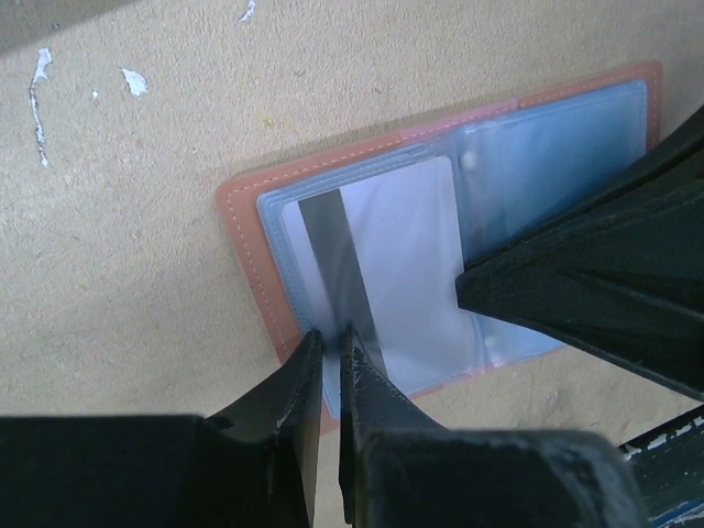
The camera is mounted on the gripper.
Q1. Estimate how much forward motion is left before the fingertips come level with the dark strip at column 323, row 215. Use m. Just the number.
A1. 0.02

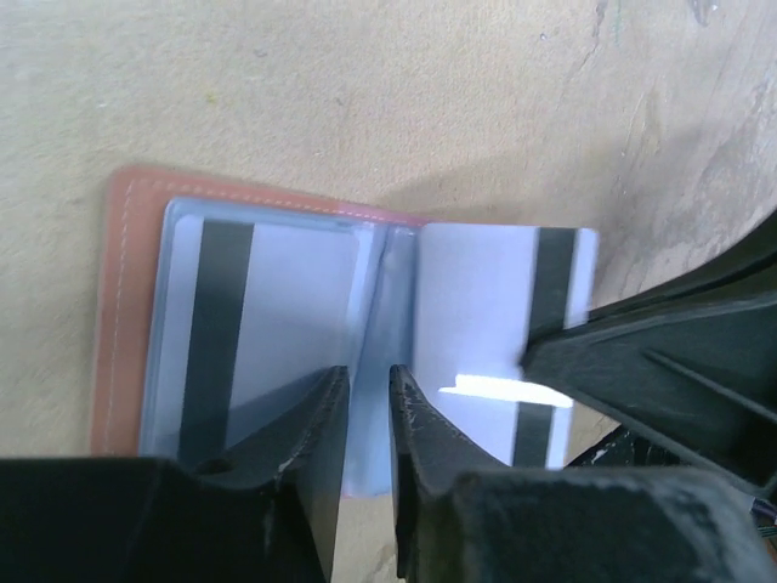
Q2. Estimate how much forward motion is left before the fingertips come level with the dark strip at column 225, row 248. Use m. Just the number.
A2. 0.01

